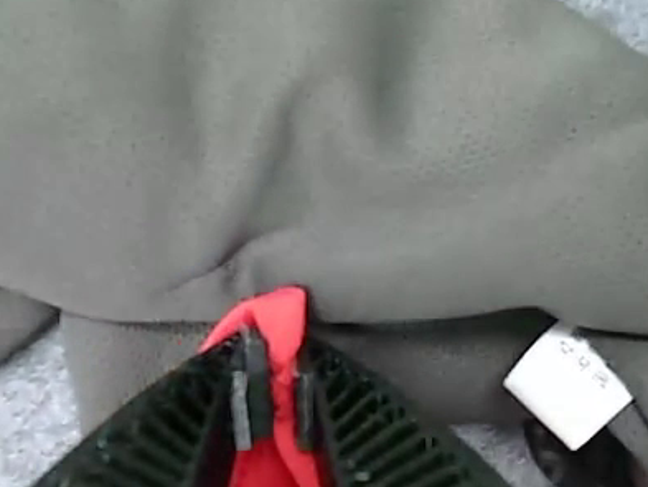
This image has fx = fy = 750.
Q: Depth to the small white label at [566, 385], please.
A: Depth: 13.6 centimeters.
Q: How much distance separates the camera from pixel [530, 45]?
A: About 12.8 centimeters.
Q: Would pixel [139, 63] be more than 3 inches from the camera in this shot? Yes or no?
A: yes
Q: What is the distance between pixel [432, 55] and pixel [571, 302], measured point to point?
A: Around 4.9 centimeters, point to point.
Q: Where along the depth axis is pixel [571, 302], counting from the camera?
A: It's about 13.0 centimeters away.
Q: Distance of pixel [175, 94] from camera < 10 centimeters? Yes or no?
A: no
